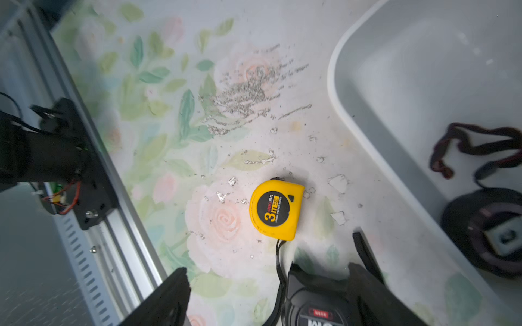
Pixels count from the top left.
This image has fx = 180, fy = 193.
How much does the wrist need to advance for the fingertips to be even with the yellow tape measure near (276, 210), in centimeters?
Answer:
9.1 centimeters more.
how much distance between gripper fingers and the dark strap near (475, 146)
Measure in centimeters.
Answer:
Around 22.8 centimeters, I'd say.
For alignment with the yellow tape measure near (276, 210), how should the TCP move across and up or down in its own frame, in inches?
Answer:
It's 0.5 inches to the right and 1.3 inches down.
